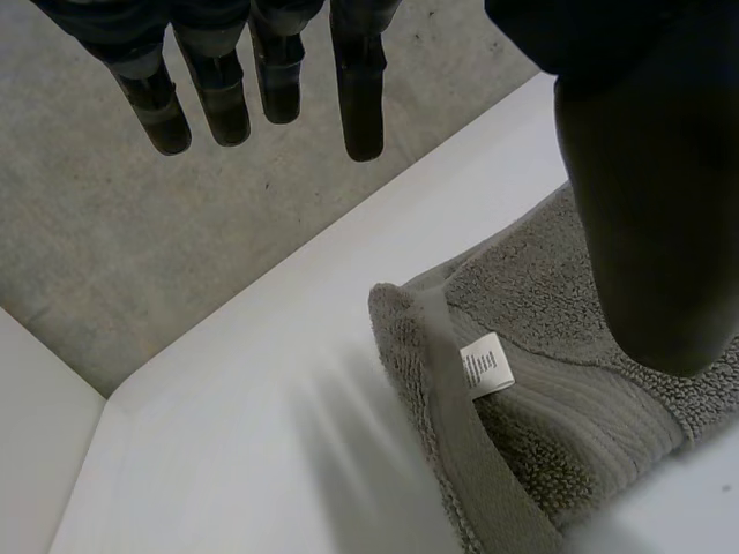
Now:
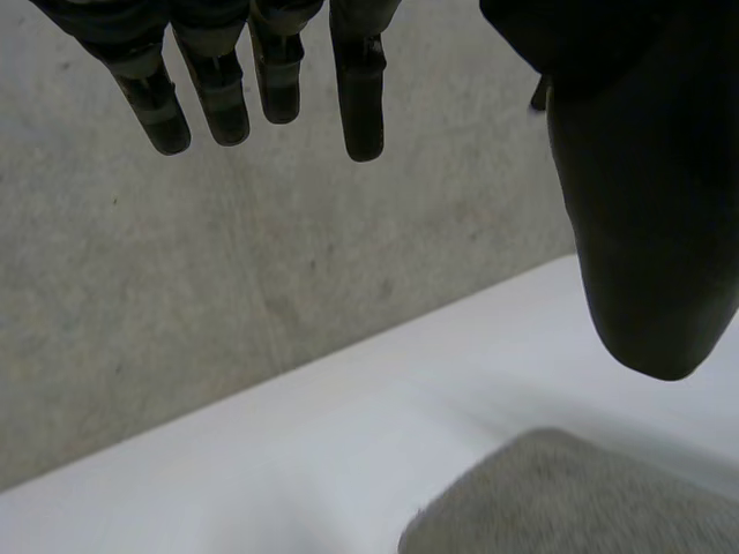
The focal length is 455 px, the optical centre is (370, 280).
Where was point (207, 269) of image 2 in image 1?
[317, 64]
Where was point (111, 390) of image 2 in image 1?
[267, 207]
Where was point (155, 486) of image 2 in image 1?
[349, 255]
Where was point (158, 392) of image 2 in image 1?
[308, 202]
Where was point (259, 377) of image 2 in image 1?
[394, 170]
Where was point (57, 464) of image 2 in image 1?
[245, 283]
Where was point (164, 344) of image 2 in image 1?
[300, 152]
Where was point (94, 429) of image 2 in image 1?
[264, 247]
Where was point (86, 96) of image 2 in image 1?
out of view
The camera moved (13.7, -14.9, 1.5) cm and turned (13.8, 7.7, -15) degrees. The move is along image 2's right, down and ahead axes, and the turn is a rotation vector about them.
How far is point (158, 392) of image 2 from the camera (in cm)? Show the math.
In image 1: (308, 202)
Lens distortion: small
With the camera's turn undone = (308, 202) rotated by (-13.8, -7.7, 15) degrees = (255, 289)
Disparity in y = 289 − 392 = -103 px
Pixels from centre = 289 − 280 = 9 px
Depth = (focal length × move down − pixels from centre × move ahead) / disparity = (455 × (-14.9) − 9 × 1.5) / (-103) = (-6779.5 − 13.5) / (-103) = -6793 / (-103) = 66.0 cm
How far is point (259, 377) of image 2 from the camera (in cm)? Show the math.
In image 1: (394, 170)
Lens distortion: small
With the camera's turn undone = (394, 170) rotated by (-13.8, -7.7, 15) degrees = (346, 282)
Disparity in y = 282 − 377 = -95 px
Pixels from centre = 282 − 280 = 2 px
Depth = (focal length × move down − pixels from centre × move ahead) / disparity = (455 × (-14.9) − 2 × 1.5) / (-95) = (-6779.5 − 3) / (-95) = -6782.5 / (-95) = 71.4 cm
